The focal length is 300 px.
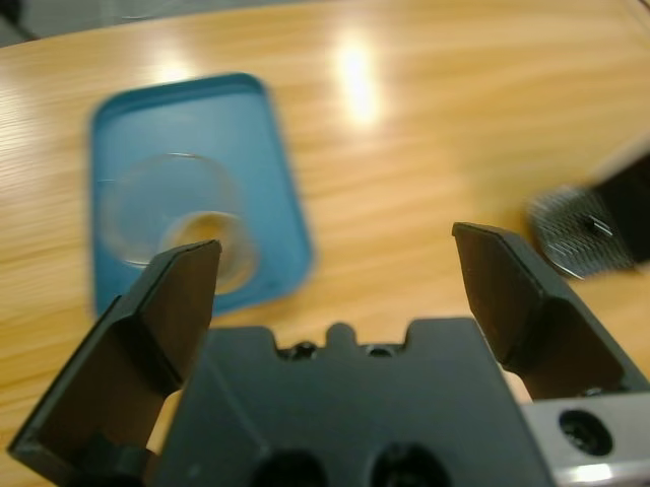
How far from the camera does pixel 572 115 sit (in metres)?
0.329

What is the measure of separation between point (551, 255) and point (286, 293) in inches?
8.57

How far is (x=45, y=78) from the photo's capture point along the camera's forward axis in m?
0.300

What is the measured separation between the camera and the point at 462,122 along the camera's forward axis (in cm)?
31.5

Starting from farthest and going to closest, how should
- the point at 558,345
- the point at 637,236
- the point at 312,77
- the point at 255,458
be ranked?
the point at 312,77, the point at 637,236, the point at 558,345, the point at 255,458

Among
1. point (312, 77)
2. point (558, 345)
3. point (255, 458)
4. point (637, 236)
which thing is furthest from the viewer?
point (312, 77)

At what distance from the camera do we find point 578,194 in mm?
265

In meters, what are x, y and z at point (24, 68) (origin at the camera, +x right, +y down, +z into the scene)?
(-0.328, -0.208, 0.304)

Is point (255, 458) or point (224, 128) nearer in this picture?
point (255, 458)

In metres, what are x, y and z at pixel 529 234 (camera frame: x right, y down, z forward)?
(0.182, -0.026, 0.277)

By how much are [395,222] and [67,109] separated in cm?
33.8

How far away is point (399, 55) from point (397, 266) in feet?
0.830

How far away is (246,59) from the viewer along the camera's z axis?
0.324 meters

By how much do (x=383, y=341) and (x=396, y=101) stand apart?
0.248m

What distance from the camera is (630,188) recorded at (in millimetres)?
239

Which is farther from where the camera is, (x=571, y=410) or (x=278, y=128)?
(x=278, y=128)

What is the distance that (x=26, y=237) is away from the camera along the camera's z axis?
9.69 inches

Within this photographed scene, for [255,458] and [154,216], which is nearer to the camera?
[255,458]

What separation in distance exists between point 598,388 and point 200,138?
32.3 centimetres

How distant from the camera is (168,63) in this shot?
0.315 metres

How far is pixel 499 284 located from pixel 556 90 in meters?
0.383

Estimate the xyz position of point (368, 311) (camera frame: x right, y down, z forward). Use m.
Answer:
(0.030, 0.040, 0.246)

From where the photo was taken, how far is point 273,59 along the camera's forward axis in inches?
12.86
